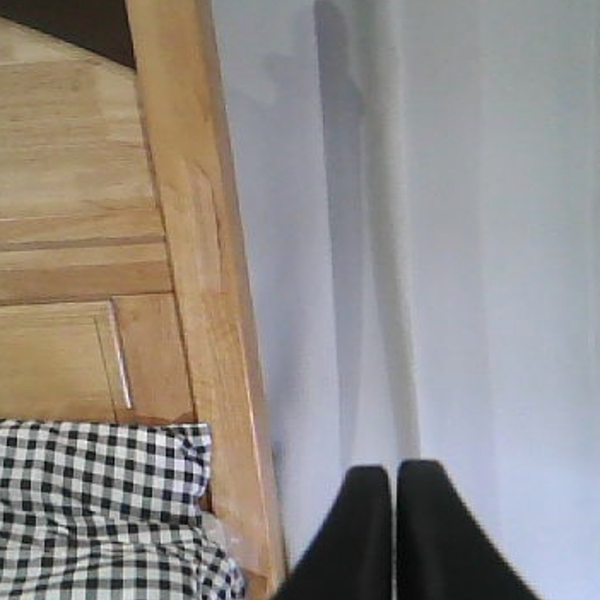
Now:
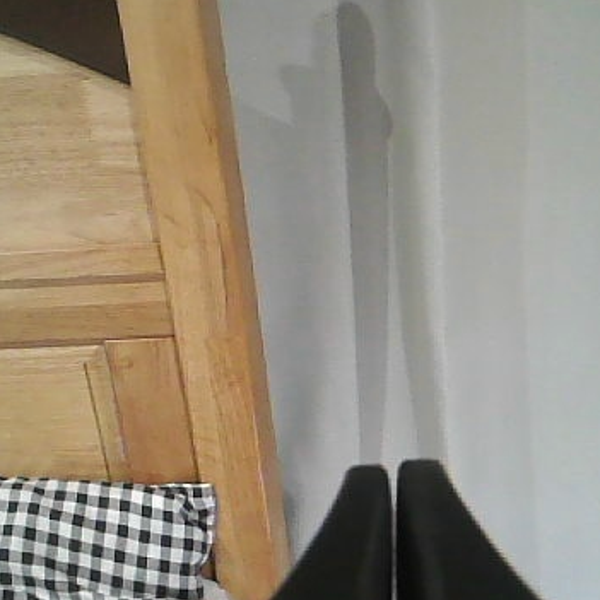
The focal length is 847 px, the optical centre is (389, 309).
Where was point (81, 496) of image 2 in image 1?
[92, 435]
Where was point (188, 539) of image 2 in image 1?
[188, 472]
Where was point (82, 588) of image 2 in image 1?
[95, 514]
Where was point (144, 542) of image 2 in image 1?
[149, 475]
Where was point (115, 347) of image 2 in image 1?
[122, 302]
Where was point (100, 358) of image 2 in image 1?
[108, 312]
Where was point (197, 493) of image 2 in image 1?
[195, 432]
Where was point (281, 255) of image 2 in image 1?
[266, 224]
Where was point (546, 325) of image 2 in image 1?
[501, 283]
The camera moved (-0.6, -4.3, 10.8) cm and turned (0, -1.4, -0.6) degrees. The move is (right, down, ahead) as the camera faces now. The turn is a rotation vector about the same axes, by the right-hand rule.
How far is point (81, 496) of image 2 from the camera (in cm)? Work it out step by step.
In image 1: (92, 435)
Lens distortion: small
Without the rotation = (92, 435) rotated by (0, 1.4, 0.6) degrees = (114, 431)
Disparity in y = 431 - 496 = -65 px
Pixels from centre = 431 - 309 = 122 px
Depth = (focal length × move down - pixels from centre × move ahead) / disparity = (847 × (-4.3) - 122 × 10.8) / (-65) = (-3642.1 - 1317.6) / (-65) = -4959.7 / (-65) = 76.3 cm
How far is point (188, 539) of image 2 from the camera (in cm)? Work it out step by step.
In image 1: (188, 472)
Lens distortion: small
Without the rotation = (188, 472) rotated by (0, 1.4, 0.6) degrees = (208, 469)
Disparity in y = 469 - 539 = -70 px
Pixels from centre = 469 - 309 = 160 px
Depth = (focal length × move down - pixels from centre × move ahead) / disparity = (847 × (-4.3) - 160 × 10.8) / (-70) = (-3642.1 - 1728) / (-70) = -5370.1 / (-70) = 76.7 cm
